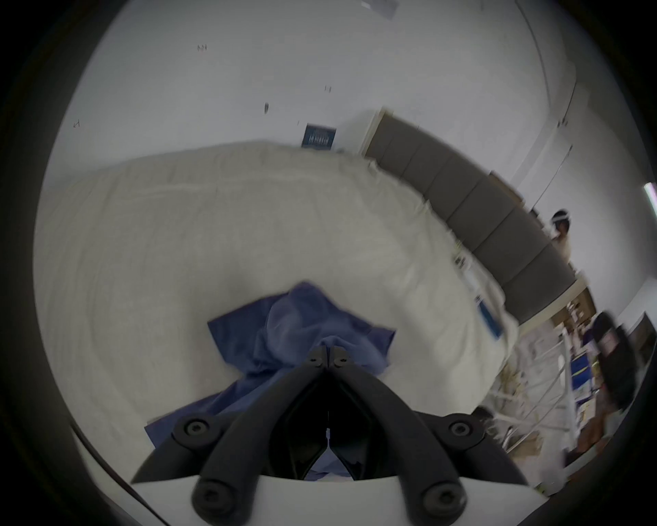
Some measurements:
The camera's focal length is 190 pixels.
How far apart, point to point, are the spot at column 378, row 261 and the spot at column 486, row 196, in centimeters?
48.4
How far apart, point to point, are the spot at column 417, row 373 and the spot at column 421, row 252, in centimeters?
34.1
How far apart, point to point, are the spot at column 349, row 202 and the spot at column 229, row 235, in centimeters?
35.9
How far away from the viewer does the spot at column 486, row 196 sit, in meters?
0.496
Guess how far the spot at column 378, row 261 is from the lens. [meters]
0.447
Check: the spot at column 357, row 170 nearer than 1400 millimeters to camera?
Yes.
